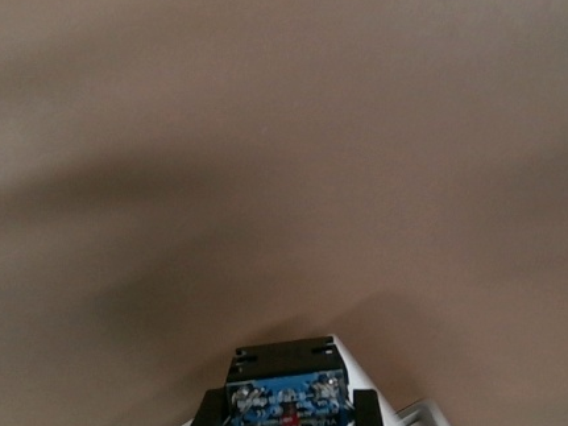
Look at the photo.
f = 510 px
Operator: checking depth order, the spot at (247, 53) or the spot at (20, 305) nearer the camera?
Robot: The spot at (247, 53).
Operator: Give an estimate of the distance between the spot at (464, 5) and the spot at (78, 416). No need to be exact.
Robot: 46 cm.
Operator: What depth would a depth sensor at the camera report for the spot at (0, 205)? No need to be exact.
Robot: 42 cm.
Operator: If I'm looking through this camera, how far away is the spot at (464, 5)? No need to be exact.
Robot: 35 cm.
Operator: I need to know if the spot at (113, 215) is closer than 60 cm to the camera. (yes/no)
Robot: Yes.
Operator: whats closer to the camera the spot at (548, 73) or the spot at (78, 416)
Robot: The spot at (548, 73).
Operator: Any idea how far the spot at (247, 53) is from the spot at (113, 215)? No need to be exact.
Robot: 16 cm.
